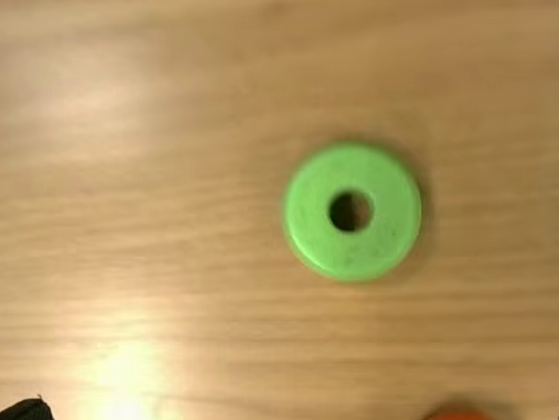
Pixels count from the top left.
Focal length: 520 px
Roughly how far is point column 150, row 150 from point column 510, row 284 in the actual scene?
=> Roughly 0.158 m.
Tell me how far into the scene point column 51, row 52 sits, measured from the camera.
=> Roughly 0.232 m.
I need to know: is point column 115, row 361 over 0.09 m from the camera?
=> Yes.
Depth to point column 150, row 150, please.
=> Roughly 0.224 m.
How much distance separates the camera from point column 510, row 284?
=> Roughly 0.202 m.
